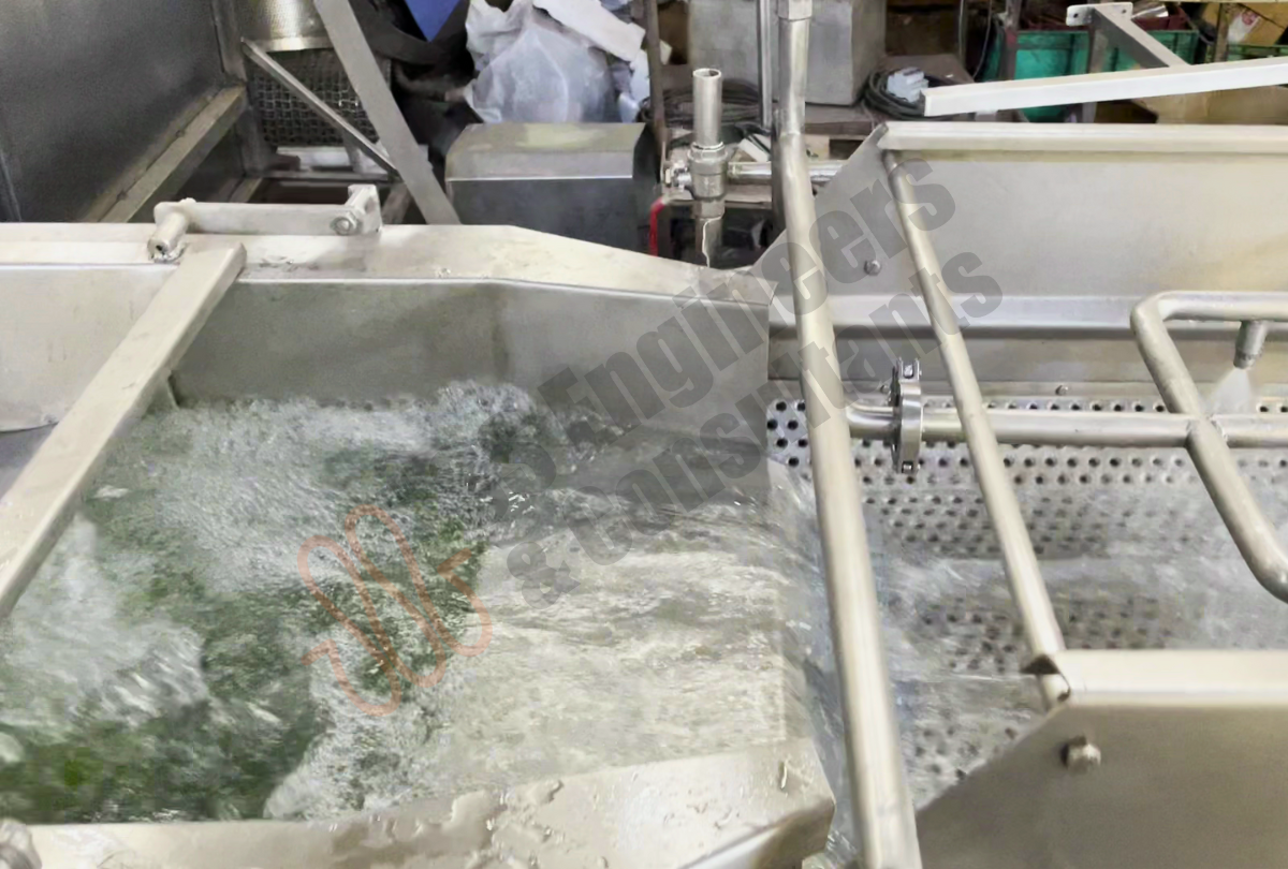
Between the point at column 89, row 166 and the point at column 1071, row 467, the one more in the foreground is the point at column 1071, row 467.
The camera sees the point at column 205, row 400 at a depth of 1.9 metres.
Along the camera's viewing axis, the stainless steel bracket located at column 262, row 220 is 1.9 metres out.
